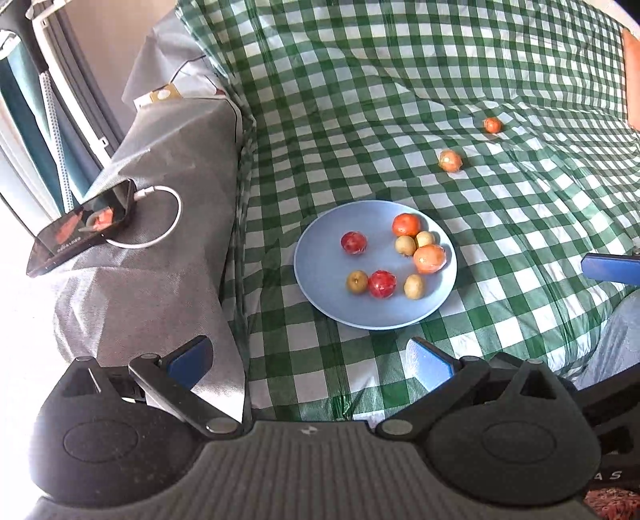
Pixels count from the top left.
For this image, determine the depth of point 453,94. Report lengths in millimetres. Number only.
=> 570
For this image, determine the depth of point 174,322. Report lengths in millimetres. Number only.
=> 227
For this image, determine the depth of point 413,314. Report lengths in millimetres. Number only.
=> 308
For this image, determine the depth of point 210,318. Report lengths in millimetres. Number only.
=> 253
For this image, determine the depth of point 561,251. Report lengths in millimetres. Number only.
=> 325
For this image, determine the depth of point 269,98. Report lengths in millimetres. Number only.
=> 583
